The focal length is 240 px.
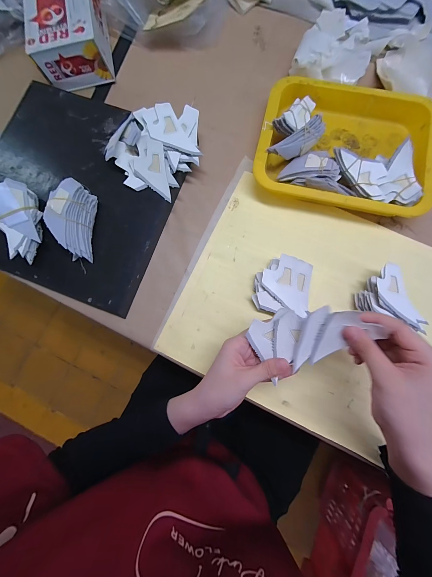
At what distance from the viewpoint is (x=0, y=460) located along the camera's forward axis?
238mm

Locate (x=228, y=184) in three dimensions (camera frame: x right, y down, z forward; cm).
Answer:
(2.1, -16.8, 38.3)

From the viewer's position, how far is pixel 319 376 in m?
0.34

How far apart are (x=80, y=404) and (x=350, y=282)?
114.0 centimetres

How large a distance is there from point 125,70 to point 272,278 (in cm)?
44.9

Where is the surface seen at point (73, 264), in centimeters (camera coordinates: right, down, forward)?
(-20.1, -3.5, 34.3)

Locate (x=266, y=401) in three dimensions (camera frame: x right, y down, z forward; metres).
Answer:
(0.071, 0.154, 0.329)

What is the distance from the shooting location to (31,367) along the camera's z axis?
3.393 feet

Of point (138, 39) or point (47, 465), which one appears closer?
point (47, 465)

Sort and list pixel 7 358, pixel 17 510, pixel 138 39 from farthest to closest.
1. pixel 7 358
2. pixel 138 39
3. pixel 17 510

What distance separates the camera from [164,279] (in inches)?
14.28

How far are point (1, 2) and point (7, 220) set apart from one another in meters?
0.40

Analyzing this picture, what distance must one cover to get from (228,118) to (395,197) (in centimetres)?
29.2

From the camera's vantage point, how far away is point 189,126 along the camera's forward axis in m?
0.35

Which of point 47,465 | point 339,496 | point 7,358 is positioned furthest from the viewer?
point 7,358

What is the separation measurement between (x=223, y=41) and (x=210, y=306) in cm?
47.4

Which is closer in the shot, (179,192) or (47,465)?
(47,465)

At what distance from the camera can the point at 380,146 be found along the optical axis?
370mm

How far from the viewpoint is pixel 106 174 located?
1.225ft

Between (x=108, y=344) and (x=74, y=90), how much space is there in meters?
0.88

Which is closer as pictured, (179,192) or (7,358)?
(179,192)

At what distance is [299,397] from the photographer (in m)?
0.33

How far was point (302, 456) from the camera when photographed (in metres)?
0.51
